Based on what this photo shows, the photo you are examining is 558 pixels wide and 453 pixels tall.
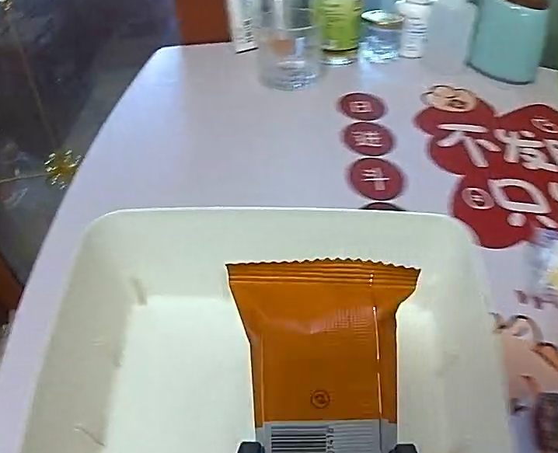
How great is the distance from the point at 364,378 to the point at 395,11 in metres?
0.621

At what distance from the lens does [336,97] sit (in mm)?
550

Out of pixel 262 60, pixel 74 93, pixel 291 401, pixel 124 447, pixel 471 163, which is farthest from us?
pixel 74 93

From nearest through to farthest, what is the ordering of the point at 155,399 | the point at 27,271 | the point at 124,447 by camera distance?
the point at 124,447 < the point at 155,399 < the point at 27,271

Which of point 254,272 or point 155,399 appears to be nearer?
point 254,272

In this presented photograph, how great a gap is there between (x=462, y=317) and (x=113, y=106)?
0.750 metres

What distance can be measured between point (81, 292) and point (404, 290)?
0.702 feet

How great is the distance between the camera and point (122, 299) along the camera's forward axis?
325 millimetres

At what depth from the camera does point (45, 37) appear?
0.712m

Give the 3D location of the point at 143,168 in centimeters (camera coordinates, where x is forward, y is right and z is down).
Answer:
(46.8, -13.5, -6.2)

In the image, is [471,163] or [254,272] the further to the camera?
[471,163]

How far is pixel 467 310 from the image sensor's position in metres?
0.258

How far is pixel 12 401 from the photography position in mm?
295

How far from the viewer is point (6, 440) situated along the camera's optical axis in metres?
0.273

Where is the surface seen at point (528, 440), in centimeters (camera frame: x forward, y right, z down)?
(25.8, 16.4, 13.4)

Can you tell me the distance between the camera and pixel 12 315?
1.209m

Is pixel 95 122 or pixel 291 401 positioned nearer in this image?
pixel 291 401

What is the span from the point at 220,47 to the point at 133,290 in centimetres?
45.5

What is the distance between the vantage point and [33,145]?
874 mm

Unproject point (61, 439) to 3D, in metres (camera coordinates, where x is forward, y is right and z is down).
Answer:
(0.225, -0.123, 0.109)

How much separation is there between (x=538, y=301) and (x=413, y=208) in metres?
0.135

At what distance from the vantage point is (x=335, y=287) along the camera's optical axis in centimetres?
12.3

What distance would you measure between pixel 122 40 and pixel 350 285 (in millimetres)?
751
